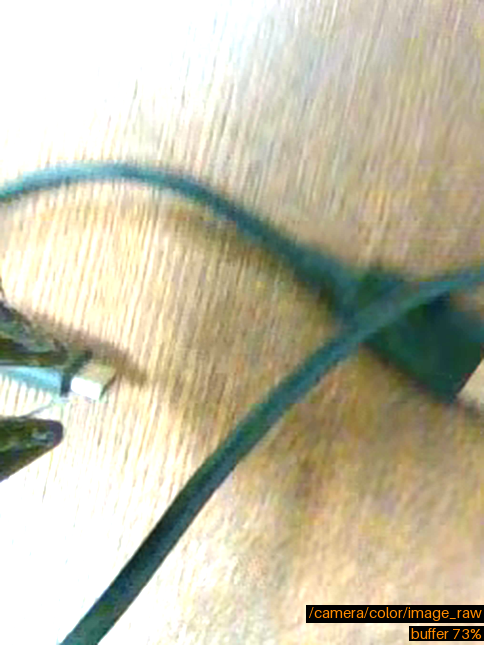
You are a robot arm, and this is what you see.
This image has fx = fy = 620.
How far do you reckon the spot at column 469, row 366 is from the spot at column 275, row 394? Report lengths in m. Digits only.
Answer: 0.037
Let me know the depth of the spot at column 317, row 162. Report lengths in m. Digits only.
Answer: 0.130
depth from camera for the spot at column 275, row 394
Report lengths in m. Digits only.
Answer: 0.119
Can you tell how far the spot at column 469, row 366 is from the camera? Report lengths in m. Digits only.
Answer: 0.116
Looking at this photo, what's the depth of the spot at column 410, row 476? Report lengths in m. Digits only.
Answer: 0.113
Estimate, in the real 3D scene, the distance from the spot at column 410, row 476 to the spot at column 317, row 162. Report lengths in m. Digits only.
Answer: 0.066
